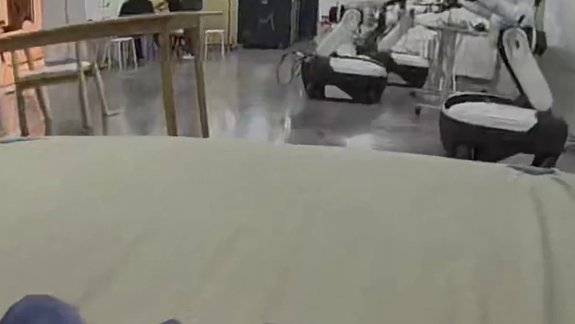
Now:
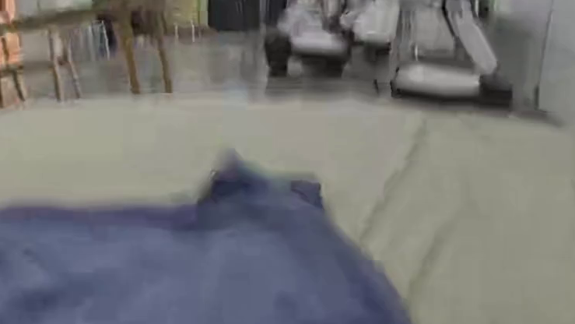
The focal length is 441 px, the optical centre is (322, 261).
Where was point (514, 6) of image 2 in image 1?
[563, 39]
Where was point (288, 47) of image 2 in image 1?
[326, 71]
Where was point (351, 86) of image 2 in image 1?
[389, 112]
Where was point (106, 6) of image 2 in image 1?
[141, 21]
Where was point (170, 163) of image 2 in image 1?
[246, 259]
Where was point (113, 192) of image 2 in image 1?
[173, 312]
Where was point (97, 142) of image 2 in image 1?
[137, 207]
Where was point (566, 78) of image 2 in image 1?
out of view
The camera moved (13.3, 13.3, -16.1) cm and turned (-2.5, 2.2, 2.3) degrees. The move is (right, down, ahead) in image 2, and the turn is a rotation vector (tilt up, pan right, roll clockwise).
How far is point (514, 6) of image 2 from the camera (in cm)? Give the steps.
Same point in image 1: (563, 39)
Lens distortion: too large to triangulate
Depth ≈ 297.5 cm
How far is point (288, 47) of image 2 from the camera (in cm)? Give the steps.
Same point in image 1: (326, 71)
Lens distortion: too large to triangulate
Depth ≈ 342.3 cm
